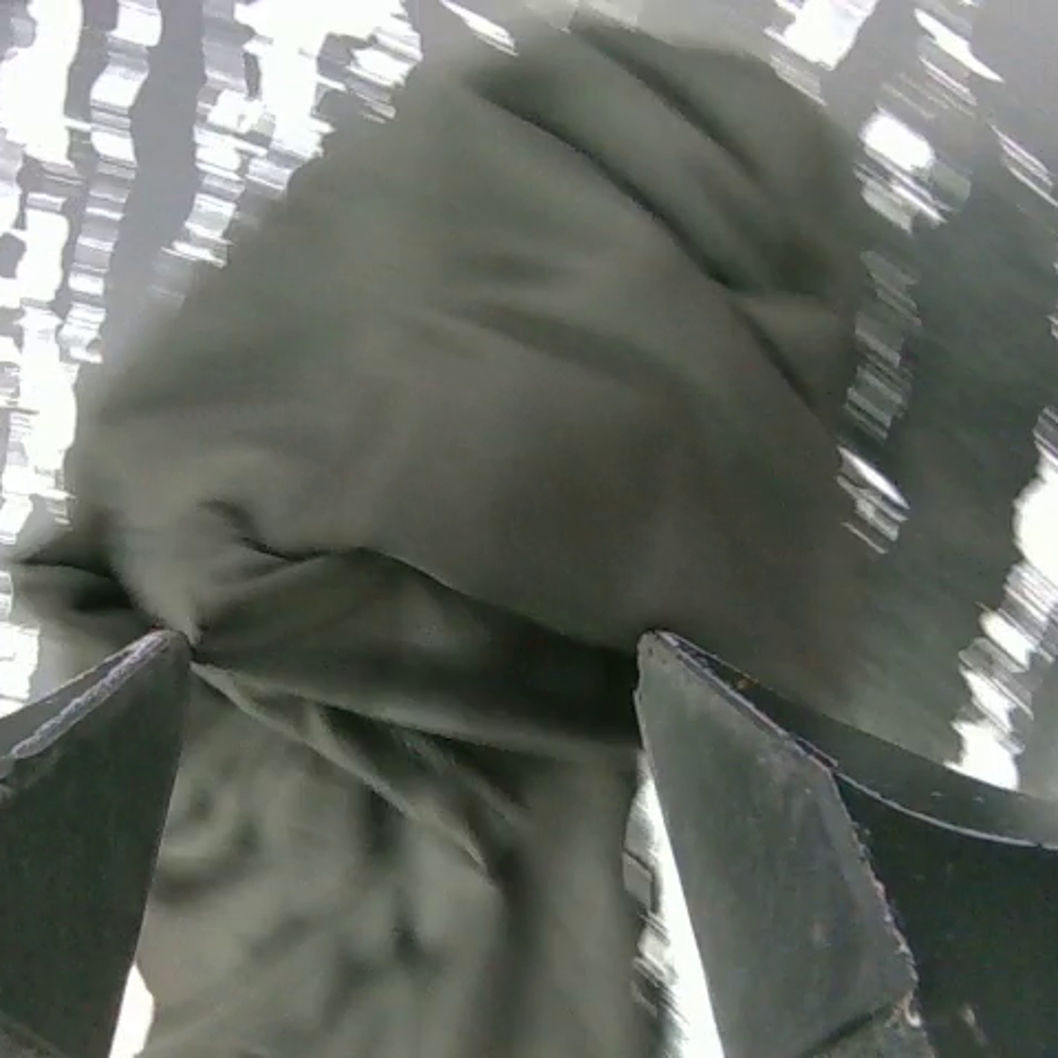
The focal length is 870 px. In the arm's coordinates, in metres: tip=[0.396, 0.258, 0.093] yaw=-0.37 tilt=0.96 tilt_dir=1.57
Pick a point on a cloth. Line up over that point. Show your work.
Cloth: pixel (488, 419)
Where the gripper would land: (445, 640)
Error right in the image ≈ 0.010 m
Error up in the image ≈ 0.040 m
Image right, in the arm's axes = (cos(yaw), sin(yaw)) = (cos(-0.37), sin(-0.37)) = (0.932, -0.362)
Image up, in the arm's axes = (-sin(yaw), cos(yaw)) = (0.362, 0.932)
Move = error right · image right + error up · image up = 0.010 · (0.932, -0.362) + 0.040 · (0.362, 0.932) = (0.024, 0.034) m
Goal = tip + move = (0.396, 0.258) + (0.024, 0.034) = (0.420, 0.292) m
Length of the move = √(0.024² + 0.034²) = 0.042 m
Lined up before the move (within 0.02 m)? 0.042 ≥ 0.02, so no
